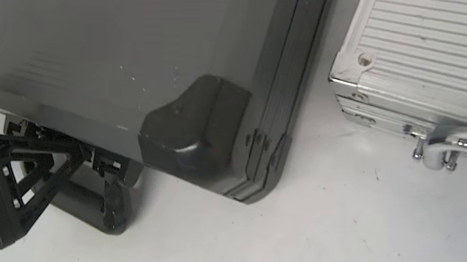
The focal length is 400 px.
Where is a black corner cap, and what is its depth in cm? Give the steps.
Pixel: (190, 132)
Opposite edges: (176, 175), (209, 74)
Span in pixels = √((209 − 176)² + (175 − 74)²) = 106 px
Real span ≈ 5.2 cm
Depth = focal length × real span ÷ span in pixels = 400 × 5.2 ÷ 106 = 19.6 cm
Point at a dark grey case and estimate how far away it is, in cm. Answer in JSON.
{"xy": [138, 7], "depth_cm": 25.9}
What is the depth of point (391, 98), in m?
0.20
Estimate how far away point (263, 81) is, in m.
0.22
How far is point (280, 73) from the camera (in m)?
0.23
